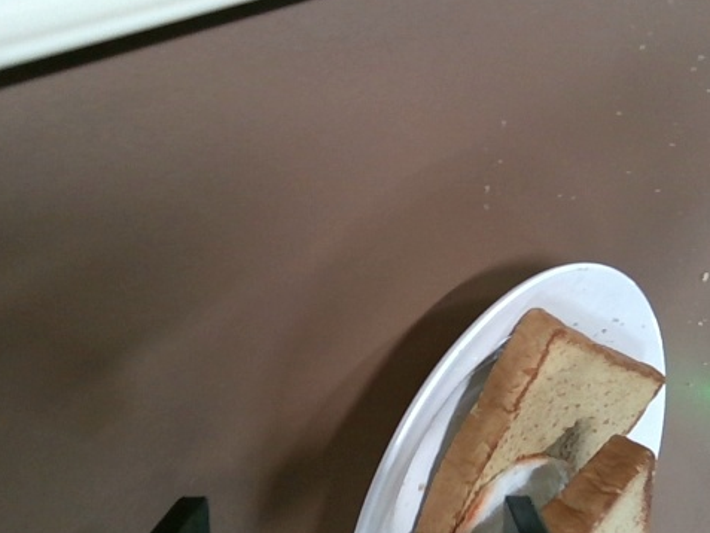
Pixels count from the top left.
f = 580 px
The camera is separated from the spot at [226, 48] by 160 mm.
From the viewpoint of this photo, the spot at [152, 344] is 157 mm away.
The spot at [155, 88] is at a depth of 150 mm.
Between the spot at [55, 341] and the spot at [346, 55], the nearer to the camera turns out to be the spot at [55, 341].
